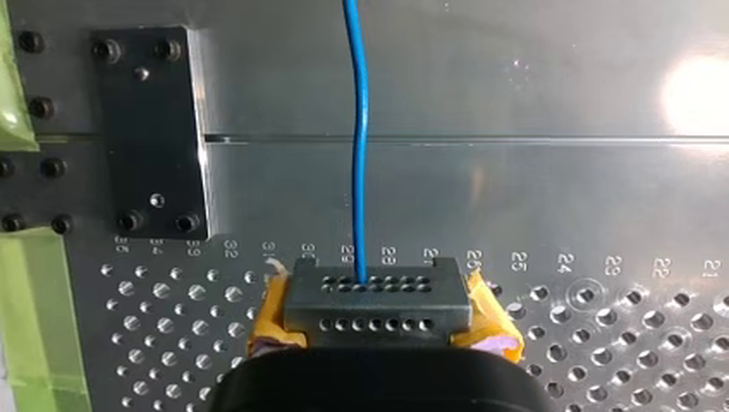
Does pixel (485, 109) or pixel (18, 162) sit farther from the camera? Pixel (18, 162).
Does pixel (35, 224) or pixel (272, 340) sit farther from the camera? Pixel (35, 224).
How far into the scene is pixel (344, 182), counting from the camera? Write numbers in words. Twenty-four centimetres.
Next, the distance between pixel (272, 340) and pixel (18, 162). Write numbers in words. Twenty-three centimetres.
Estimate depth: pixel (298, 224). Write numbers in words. Twenty-five centimetres.
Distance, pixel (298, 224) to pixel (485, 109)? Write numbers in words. Ten centimetres.
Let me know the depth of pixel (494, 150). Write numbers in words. Twenty-three centimetres.
